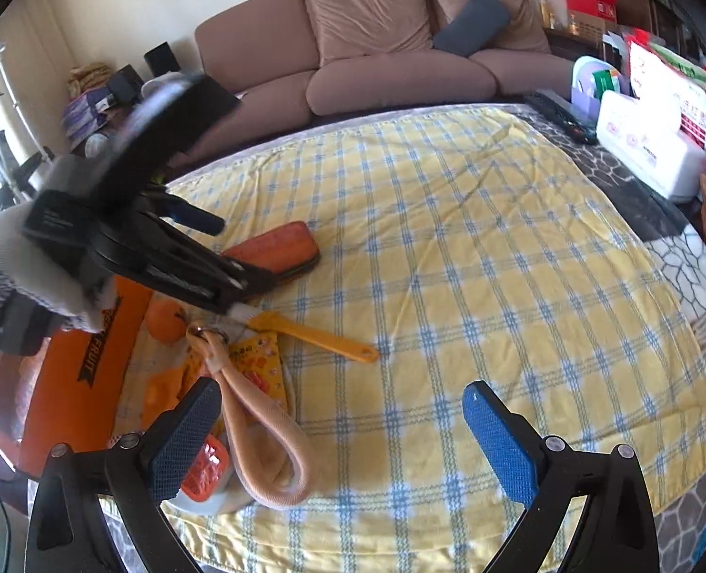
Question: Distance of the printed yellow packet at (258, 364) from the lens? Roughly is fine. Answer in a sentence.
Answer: The picture puts the printed yellow packet at (258, 364) at a depth of 18 cm.

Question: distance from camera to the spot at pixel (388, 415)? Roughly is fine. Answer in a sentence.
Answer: The spot at pixel (388, 415) is at a depth of 15 cm.

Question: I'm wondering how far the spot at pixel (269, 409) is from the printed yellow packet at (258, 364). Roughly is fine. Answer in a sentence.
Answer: Measured point to point, the printed yellow packet at (258, 364) and the spot at pixel (269, 409) are 4 cm apart.

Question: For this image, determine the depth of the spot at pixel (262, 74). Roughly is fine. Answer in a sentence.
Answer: The distance from the camera to the spot at pixel (262, 74) is 107 cm.

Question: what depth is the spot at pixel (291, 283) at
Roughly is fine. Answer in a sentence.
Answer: Measured from the camera, the spot at pixel (291, 283) is 23 cm away.

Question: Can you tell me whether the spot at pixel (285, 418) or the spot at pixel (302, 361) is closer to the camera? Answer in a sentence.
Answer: For the spot at pixel (285, 418) versus the spot at pixel (302, 361), closer to the camera is the spot at pixel (285, 418).

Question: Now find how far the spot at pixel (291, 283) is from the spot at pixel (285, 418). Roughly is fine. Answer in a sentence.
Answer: The spot at pixel (291, 283) lies at a distance from the spot at pixel (285, 418) of about 12 cm.

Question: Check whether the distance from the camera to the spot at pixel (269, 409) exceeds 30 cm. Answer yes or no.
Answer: no

